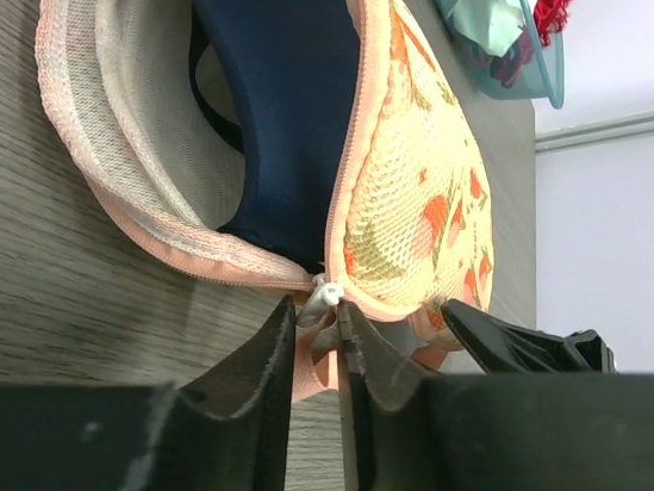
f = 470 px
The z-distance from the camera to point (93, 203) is 14 cm.
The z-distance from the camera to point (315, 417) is 23 cm.
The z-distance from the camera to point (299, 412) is 22 cm.
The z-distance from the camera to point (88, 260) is 14 cm.
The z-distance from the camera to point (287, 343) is 11 cm.
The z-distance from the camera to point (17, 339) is 12 cm.
